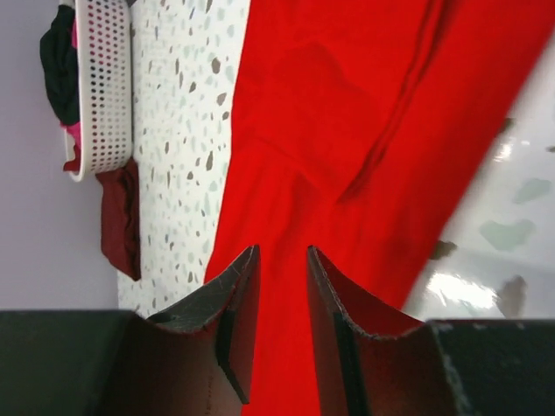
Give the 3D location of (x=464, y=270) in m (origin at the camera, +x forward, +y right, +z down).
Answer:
(0.169, 0.094, 0.031)

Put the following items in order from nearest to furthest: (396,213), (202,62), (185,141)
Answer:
(396,213), (202,62), (185,141)

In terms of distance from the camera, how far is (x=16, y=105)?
2.273 feet

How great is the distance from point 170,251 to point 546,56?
18.82 inches

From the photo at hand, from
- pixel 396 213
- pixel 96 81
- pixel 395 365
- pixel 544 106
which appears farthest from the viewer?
pixel 96 81

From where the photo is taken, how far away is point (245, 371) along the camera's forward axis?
98 millimetres

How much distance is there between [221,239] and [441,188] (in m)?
0.240

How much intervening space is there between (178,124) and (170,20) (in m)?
0.142

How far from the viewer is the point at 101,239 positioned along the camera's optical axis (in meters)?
0.799

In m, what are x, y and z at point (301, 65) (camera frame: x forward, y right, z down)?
(0.237, 0.017, -0.098)

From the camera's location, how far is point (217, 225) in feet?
1.200

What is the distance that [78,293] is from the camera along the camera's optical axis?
80.5 centimetres

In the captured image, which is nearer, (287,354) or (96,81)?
(287,354)

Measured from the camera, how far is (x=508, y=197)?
152 millimetres

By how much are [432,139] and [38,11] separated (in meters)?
0.838

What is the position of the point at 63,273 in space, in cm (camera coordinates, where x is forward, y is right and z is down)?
(78.1, -48.5, 15.0)

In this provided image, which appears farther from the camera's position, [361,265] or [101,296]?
[101,296]

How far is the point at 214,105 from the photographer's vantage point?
37.3 centimetres

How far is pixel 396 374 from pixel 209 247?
37.5 cm

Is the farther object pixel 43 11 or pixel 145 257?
pixel 43 11

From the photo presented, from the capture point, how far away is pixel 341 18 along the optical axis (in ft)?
0.684

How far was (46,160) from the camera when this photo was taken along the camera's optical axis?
0.735 metres

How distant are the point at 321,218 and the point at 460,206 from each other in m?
0.092
